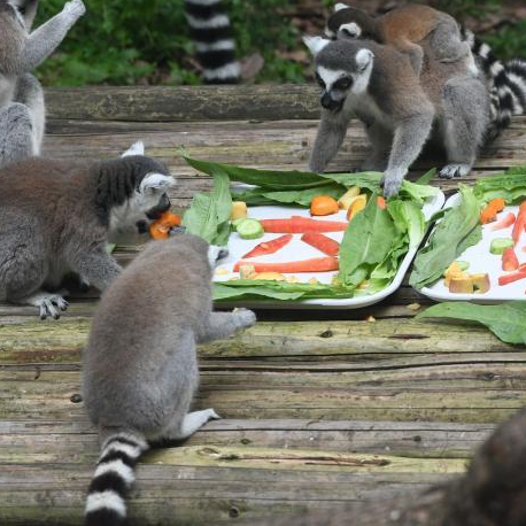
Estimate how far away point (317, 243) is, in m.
5.06
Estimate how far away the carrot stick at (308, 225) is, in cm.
525.4
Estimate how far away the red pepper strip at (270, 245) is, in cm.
506.6
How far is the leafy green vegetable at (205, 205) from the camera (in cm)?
524.2
